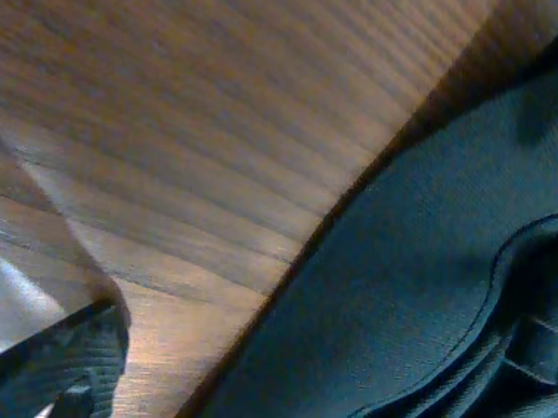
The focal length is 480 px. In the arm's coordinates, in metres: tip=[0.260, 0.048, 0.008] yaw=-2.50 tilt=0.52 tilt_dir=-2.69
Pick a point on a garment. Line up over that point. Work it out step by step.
Garment: at (539, 211)
Going straight down, the gripper lands at: (296, 248)
Gap right in the image ≈ 0.066 m
Gap up in the image ≈ -0.005 m (measured in the arm's xy plane; from this camera angle, the point appears above the landing spot)
Image right, in the arm's axes = (cos(yaw), sin(yaw)) = (cos(-2.50), sin(-2.50)) = (-0.801, -0.598)
Image up, in the arm's axes = (-sin(yaw), cos(yaw)) = (0.598, -0.801)
Move = gap right × image right + gap up × image up = 0.066 × (-0.801, -0.598) + (-0.005) × (0.598, -0.801) = (-0.056, -0.035) m
Target = tip + move = (0.260, 0.048) + (-0.056, -0.035) = (0.204, 0.013) m
Length of the move = √((-0.056)² + (-0.035)²) = 0.066 m
Lined up already (within 0.02 m)? 0.066 ≥ 0.02, so no
